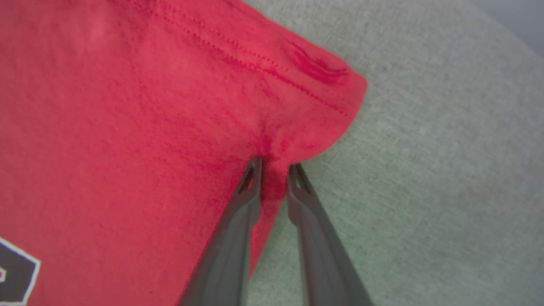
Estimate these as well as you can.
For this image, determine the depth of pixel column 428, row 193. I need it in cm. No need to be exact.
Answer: Approx. 11 centimetres
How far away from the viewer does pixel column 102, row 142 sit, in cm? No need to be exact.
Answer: Approx. 10 centimetres
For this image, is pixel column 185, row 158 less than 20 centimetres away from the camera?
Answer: Yes
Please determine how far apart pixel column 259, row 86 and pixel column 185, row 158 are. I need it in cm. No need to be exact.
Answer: Approx. 5 centimetres
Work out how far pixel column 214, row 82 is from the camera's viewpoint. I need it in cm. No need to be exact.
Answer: Approx. 9 centimetres
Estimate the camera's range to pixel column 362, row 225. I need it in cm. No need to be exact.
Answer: Approx. 11 centimetres
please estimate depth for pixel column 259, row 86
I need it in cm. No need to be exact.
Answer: Approx. 9 centimetres
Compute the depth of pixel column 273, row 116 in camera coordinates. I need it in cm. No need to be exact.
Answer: Approx. 9 centimetres
